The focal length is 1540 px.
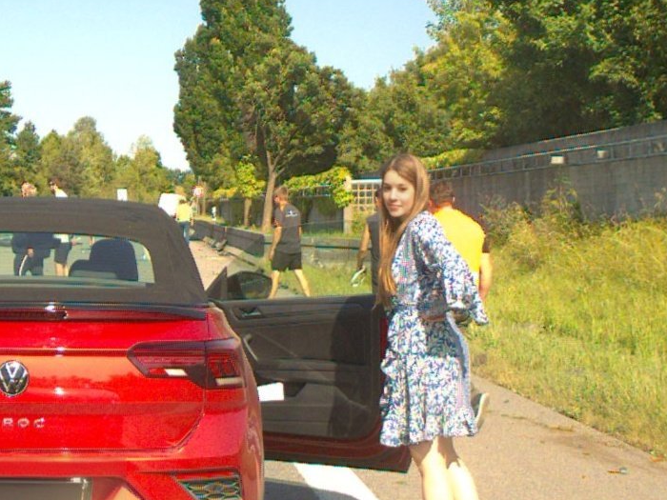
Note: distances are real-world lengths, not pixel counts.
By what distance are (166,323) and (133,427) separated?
35cm

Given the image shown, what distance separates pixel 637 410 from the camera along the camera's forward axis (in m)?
11.3

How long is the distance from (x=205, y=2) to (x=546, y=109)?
3282 cm

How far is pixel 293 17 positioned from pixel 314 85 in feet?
43.4

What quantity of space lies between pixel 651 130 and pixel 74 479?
68.1 feet

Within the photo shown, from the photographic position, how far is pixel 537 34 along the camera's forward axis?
30.0m

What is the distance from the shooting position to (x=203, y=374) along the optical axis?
202 inches

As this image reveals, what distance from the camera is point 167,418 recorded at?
5.09 m

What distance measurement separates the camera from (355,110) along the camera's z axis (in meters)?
52.2

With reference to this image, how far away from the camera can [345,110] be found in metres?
52.5

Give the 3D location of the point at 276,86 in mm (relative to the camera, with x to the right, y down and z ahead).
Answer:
(-1920, -5332, 52571)

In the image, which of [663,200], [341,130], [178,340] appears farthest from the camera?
[341,130]

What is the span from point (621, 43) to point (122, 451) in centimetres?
2636

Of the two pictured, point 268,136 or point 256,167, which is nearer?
point 268,136

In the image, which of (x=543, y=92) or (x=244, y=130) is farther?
(x=244, y=130)

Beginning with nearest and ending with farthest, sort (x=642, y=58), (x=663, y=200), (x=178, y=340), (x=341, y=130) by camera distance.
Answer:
(x=178, y=340), (x=663, y=200), (x=642, y=58), (x=341, y=130)

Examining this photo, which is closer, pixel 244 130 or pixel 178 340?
pixel 178 340

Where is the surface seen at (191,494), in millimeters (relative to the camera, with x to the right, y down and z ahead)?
(-468, 764, 5043)

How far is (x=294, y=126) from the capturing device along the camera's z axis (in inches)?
2048

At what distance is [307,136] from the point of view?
172 feet

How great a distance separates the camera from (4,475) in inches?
195

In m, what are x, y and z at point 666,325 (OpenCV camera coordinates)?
(3.64, 0.78, 17.73)

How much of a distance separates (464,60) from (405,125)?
11.9 m
